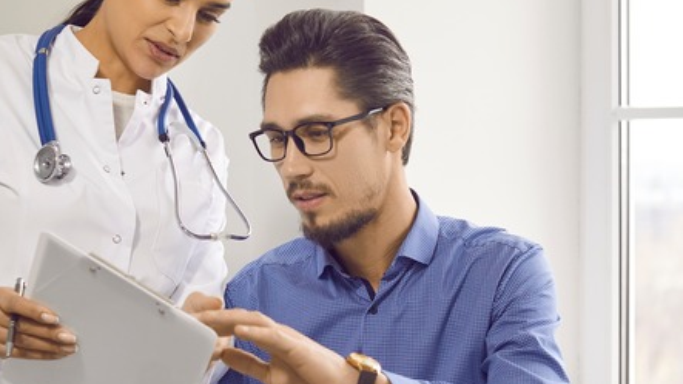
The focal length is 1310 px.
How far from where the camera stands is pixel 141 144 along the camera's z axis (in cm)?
165

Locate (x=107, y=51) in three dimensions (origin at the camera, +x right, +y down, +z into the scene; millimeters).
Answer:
(-297, -178, 1656)

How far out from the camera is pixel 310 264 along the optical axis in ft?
5.62

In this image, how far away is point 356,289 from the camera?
1.66 metres

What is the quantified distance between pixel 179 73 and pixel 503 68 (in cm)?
61

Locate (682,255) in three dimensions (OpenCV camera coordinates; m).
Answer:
(0.59, 0.11, 2.34)

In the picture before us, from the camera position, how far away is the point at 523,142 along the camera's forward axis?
7.88ft

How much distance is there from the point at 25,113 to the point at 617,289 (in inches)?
49.3

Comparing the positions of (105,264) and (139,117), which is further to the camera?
(139,117)

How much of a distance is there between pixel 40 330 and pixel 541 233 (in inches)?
50.3

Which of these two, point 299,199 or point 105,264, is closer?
point 105,264

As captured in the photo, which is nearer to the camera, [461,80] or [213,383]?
[213,383]

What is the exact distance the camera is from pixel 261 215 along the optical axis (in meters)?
2.25

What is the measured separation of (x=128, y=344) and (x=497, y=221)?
116 cm

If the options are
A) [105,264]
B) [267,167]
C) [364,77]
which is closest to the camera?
[105,264]

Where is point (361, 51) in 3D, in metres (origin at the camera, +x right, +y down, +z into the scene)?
(0.02, -0.17, 1.61)

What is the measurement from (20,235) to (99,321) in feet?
0.81

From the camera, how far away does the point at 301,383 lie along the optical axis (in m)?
1.38

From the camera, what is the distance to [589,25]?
2.44m

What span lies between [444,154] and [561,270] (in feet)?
1.08

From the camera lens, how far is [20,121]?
1.56 meters

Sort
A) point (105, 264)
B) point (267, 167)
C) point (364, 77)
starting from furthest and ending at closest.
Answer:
point (267, 167) → point (364, 77) → point (105, 264)

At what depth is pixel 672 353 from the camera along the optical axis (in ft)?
7.73
